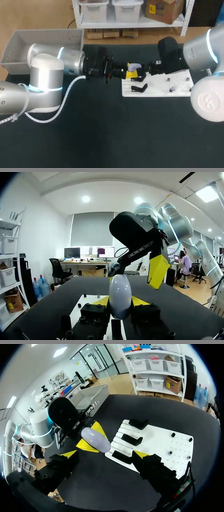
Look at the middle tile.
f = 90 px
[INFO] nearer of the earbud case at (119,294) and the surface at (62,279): the earbud case at (119,294)
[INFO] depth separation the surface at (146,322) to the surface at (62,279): 193.2 cm
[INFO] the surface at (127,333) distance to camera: 14.3 cm
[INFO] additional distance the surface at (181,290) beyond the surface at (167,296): 139.6 cm
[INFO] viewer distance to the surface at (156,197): 171.7 cm
